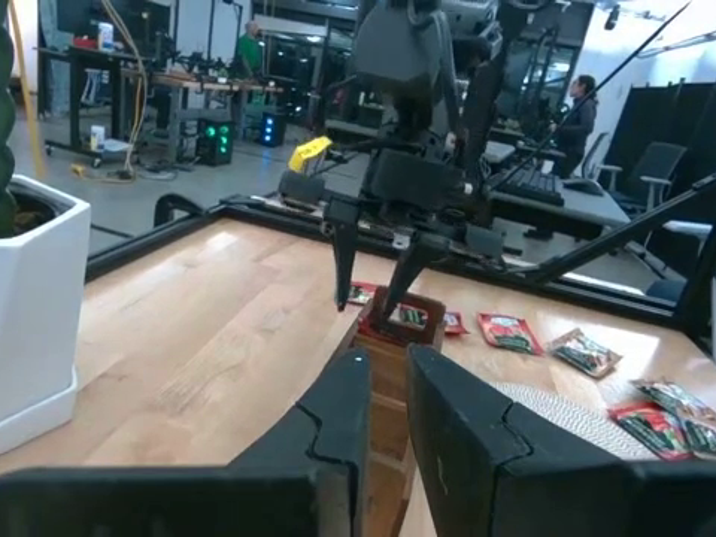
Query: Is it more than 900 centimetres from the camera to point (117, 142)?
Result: No.
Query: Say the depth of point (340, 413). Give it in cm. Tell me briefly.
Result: The estimated depth of point (340, 413) from the camera is 7.2 centimetres.
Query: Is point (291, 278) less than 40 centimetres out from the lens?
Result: No.
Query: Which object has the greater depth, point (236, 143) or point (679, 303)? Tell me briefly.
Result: Between point (236, 143) and point (679, 303), the object deeper in the scene is point (236, 143).
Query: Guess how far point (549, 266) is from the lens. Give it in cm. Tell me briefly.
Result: Measured from the camera, point (549, 266) is 73.2 centimetres away.
